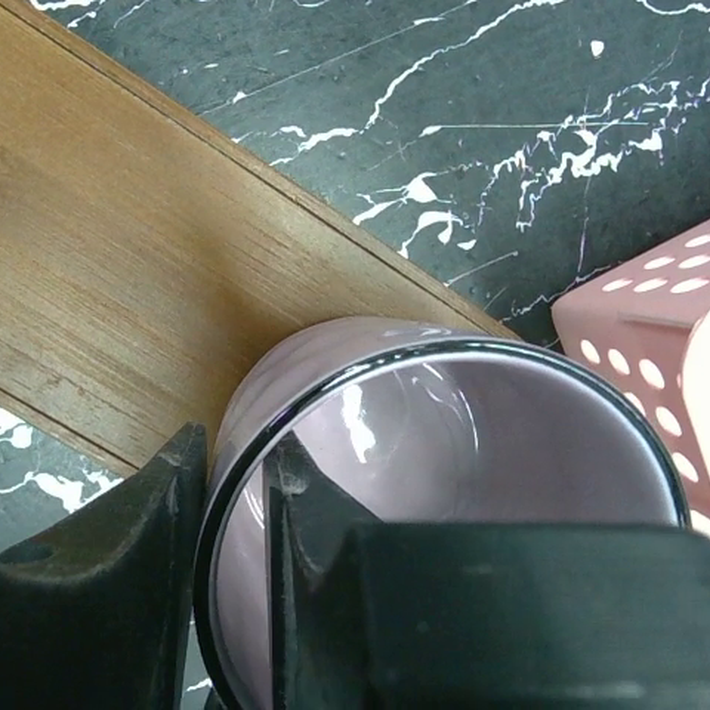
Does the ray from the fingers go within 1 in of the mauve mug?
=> Nope
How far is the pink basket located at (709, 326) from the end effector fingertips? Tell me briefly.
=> Approximately 4.2 in.
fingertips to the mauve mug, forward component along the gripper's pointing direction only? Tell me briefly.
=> 0.8 in ahead.
